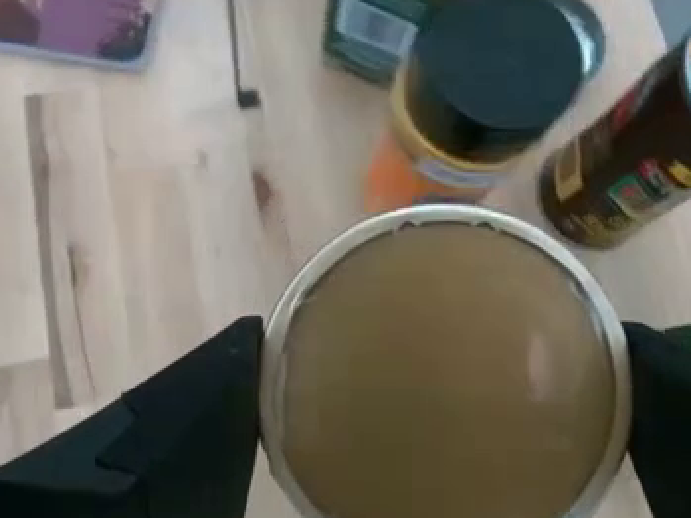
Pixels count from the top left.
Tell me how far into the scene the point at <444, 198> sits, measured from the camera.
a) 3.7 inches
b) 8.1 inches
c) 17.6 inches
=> b
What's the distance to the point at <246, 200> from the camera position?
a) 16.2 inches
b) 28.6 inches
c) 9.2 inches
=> a
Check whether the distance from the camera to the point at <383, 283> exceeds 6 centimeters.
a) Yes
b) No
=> a
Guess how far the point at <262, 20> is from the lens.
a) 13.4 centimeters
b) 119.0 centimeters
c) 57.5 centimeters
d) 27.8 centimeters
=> d
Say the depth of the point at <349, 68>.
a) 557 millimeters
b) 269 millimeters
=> b
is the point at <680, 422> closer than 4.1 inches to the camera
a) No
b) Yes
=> b
